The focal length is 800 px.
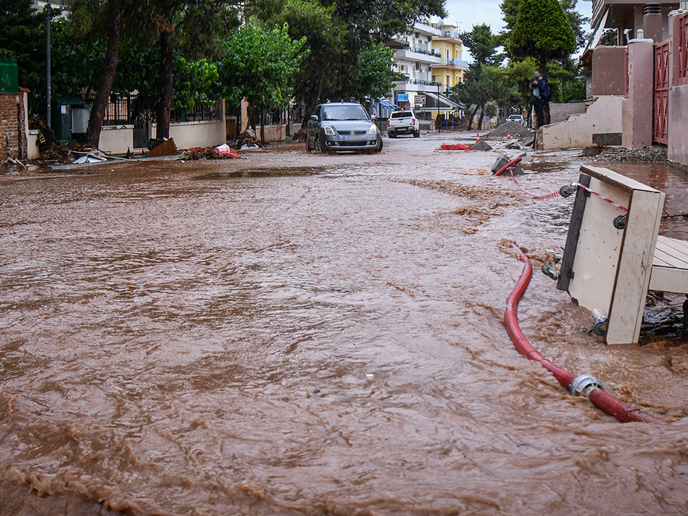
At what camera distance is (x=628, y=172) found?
14915 mm

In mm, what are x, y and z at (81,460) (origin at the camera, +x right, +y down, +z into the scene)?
(-1003, 775, 3080)

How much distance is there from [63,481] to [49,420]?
0.66 m

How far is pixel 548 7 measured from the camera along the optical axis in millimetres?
40943

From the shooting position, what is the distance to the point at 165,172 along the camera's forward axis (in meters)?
18.6

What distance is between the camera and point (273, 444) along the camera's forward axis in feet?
10.5

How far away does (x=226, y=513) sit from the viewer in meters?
2.65

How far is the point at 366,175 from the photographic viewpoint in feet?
53.8

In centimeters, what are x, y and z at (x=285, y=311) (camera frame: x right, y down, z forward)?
(-39, 36, 530)

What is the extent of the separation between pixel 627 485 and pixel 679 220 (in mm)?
6843

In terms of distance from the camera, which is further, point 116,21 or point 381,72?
point 381,72

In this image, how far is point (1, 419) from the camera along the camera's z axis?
3.52 m

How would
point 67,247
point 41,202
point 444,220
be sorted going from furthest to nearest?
point 41,202 > point 444,220 > point 67,247

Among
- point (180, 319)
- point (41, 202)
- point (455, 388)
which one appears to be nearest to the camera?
point (455, 388)

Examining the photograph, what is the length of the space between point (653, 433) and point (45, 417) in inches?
101

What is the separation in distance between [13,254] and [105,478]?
5192mm

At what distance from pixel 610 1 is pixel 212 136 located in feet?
56.2

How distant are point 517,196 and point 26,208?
7097 millimetres

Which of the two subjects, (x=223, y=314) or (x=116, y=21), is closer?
(x=223, y=314)

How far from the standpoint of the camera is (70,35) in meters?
24.3

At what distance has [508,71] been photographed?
4776 cm

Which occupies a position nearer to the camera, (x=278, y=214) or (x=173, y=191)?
(x=278, y=214)

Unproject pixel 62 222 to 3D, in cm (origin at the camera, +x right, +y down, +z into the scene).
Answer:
(-342, -43, 968)
